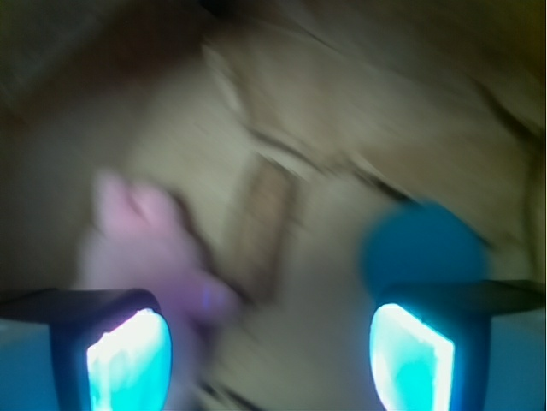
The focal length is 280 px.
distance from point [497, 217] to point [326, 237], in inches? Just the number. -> 2.7
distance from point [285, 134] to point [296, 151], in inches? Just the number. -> 0.3
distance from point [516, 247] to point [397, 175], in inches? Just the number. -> 2.3
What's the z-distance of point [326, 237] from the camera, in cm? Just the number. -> 11.8
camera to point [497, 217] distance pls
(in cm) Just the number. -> 10.5
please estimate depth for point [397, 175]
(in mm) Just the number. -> 111
